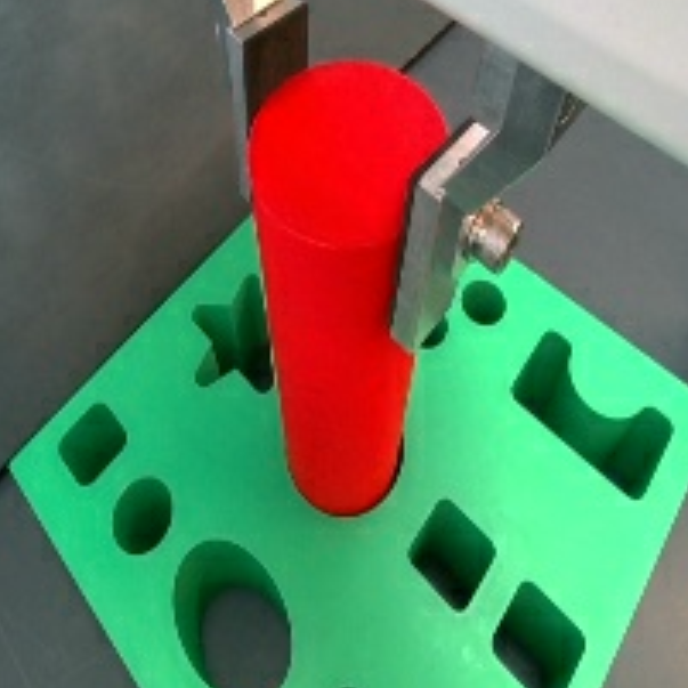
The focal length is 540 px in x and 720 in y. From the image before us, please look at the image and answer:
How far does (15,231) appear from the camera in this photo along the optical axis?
0.935 feet

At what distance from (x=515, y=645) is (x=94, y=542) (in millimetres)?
189

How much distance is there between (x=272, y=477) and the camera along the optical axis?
233 millimetres

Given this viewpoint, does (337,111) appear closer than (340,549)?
Yes

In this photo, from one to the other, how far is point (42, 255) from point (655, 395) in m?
0.320

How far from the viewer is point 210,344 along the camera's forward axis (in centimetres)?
26.4

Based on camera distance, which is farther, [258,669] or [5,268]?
[5,268]

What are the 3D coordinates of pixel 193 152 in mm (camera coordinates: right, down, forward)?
(-98, -93, 341)

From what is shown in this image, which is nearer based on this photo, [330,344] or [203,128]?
[330,344]

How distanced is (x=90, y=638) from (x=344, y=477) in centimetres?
14.9

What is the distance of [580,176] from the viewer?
15.09 inches

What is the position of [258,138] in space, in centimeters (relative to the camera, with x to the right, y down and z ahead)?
(-2.2, -3.9, 13.5)

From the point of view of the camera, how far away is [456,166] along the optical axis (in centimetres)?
11.6

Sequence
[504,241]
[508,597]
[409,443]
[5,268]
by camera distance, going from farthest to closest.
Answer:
[5,268], [409,443], [508,597], [504,241]

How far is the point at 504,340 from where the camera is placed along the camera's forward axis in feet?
0.863

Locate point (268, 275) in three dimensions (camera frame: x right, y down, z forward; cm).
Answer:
(-2.1, -1.4, 14.5)

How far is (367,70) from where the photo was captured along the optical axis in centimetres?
14.6

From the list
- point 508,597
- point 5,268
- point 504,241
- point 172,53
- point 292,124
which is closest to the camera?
point 504,241

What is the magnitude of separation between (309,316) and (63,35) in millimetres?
246

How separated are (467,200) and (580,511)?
0.503 ft

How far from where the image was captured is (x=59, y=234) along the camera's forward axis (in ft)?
0.979

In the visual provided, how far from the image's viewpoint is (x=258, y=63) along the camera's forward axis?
139mm
